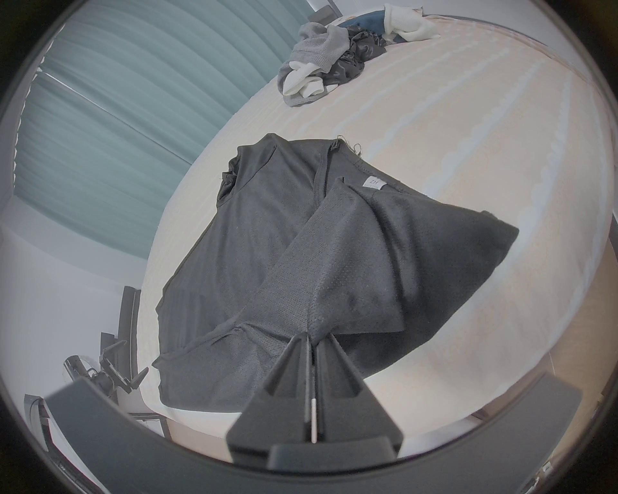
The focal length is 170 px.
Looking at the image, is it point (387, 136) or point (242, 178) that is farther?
point (242, 178)

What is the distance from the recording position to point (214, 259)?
0.810 ft

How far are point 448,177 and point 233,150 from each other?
53.0 centimetres

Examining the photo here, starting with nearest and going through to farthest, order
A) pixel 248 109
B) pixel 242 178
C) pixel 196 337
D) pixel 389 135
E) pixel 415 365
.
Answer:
pixel 415 365 → pixel 389 135 → pixel 196 337 → pixel 242 178 → pixel 248 109

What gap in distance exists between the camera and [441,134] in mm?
116

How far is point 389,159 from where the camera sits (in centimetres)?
14.1

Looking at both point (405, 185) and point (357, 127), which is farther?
point (357, 127)

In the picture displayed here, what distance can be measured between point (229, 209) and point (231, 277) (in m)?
0.13

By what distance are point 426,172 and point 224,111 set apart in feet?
5.09

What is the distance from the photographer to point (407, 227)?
0.10 meters

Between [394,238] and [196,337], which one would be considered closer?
[394,238]

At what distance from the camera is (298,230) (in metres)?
0.17

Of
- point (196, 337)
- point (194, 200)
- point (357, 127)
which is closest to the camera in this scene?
point (357, 127)

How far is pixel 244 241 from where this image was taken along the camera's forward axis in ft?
0.71

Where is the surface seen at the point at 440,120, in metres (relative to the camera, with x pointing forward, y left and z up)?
(0.119, -0.138, 0.133)

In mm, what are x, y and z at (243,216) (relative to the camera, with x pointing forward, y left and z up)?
(239, 98, 46)

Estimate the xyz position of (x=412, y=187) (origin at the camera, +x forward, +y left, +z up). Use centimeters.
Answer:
(12.1, -8.6, 5.0)

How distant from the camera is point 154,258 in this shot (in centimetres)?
70.8

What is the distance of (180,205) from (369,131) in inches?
32.52

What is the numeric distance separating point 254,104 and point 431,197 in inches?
35.63

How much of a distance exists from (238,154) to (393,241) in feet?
1.29

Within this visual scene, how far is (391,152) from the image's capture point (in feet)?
0.47

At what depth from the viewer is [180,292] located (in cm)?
29.6
